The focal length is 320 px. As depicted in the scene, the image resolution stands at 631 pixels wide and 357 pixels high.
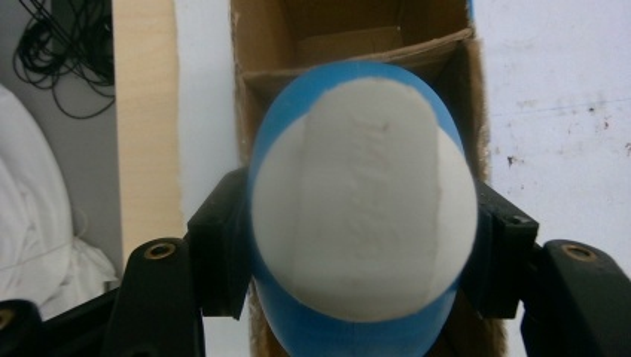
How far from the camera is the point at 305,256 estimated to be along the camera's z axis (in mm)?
66

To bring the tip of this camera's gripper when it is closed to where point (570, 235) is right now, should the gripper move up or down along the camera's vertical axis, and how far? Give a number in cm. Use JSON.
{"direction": "down", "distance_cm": 3.9}

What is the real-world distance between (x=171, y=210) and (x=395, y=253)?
32.0 centimetres

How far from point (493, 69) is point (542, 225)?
0.139 meters

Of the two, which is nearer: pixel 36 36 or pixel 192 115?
pixel 192 115

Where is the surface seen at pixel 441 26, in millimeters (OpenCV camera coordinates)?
(63, -77, 162)

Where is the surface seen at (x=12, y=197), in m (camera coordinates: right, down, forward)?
(-1.009, 0.061, 1.067)

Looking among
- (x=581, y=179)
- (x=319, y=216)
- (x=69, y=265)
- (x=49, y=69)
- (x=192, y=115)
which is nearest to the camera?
(x=319, y=216)

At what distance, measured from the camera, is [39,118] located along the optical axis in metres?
1.172

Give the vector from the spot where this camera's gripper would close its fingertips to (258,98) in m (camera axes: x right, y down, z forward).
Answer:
(-0.037, -0.045, 0.039)

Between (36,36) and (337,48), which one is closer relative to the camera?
(337,48)

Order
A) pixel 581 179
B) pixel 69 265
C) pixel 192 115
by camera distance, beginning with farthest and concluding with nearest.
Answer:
pixel 69 265, pixel 192 115, pixel 581 179

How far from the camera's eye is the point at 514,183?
0.888 ft

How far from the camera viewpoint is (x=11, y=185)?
1.071 metres

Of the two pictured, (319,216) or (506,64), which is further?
(506,64)

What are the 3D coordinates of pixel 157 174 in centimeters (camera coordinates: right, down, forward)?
(-16.9, -0.4, 34.3)

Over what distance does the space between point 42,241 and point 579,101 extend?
140.9 centimetres

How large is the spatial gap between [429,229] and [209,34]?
33.8cm

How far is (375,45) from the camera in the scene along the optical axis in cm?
29.4

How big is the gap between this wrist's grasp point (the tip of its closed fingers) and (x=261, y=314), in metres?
0.052

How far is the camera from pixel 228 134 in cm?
32.2

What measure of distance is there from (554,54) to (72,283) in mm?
1365

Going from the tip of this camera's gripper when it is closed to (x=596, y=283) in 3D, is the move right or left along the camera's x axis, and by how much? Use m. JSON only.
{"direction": "right", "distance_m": 0.044}

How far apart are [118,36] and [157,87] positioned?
3.18 inches

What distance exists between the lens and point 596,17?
269 mm

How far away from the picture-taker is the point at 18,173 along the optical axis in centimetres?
109.5

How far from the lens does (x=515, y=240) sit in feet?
0.243
